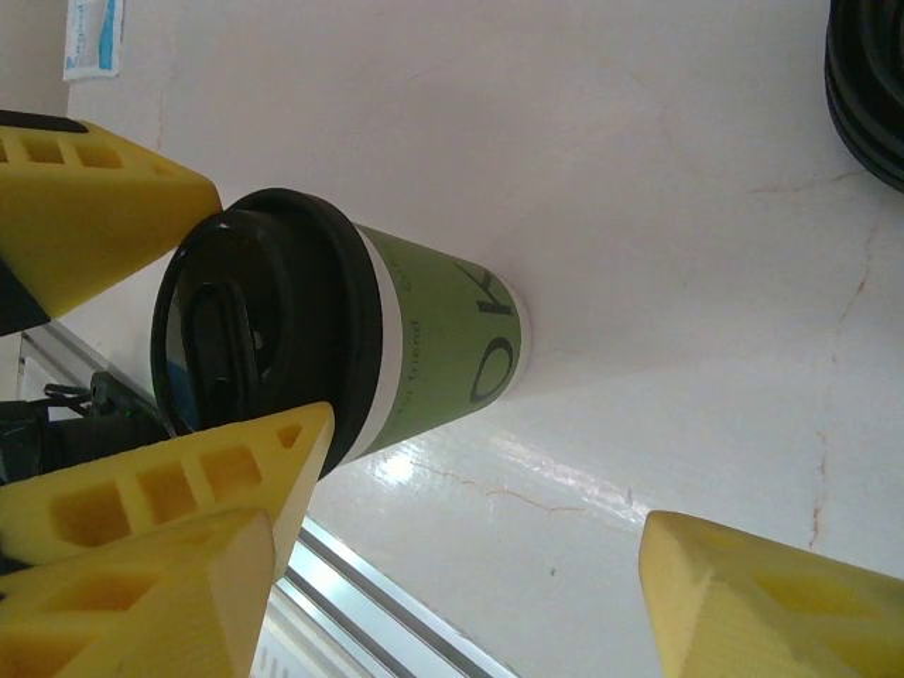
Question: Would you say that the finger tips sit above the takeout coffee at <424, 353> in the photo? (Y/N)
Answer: N

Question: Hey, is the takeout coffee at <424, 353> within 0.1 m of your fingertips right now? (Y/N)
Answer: Y

